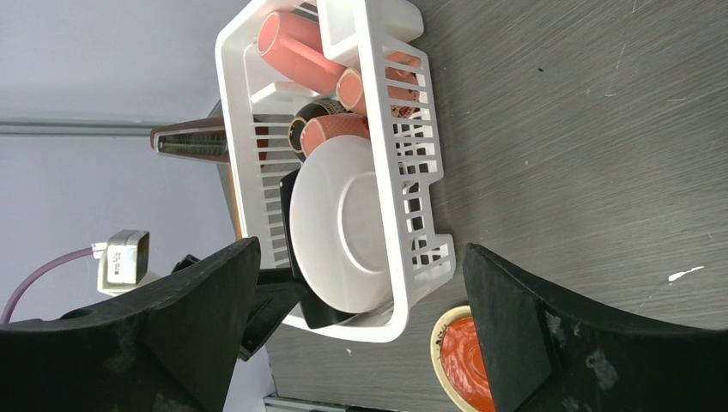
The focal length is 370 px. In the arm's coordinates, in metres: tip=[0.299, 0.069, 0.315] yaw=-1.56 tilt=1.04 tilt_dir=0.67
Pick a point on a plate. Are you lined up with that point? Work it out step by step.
Plate: at (337, 231)
Where the gripper would land, going straight down: (590, 197)
Error right in the image ≈ -0.175 m
Error up in the image ≈ -0.036 m
Image right, in the arm's axes = (cos(yaw), sin(yaw)) = (cos(-1.56), sin(-1.56)) = (0.011, -1.000)
Image up, in the arm's axes = (-sin(yaw), cos(yaw)) = (1.000, 0.011)
Move = error right × image right + error up × image up = -0.175 × (0.011, -1.000) + (-0.036) × (1.000, 0.011) = (-0.038, 0.175) m
Goal = tip + move = (0.299, 0.069) + (-0.038, 0.175) = (0.261, 0.244) m
Distance to move = √((-0.038)² + 0.175²) = 0.179 m
Lined up (within 0.02 m)? 0.179 ≥ 0.02, so no
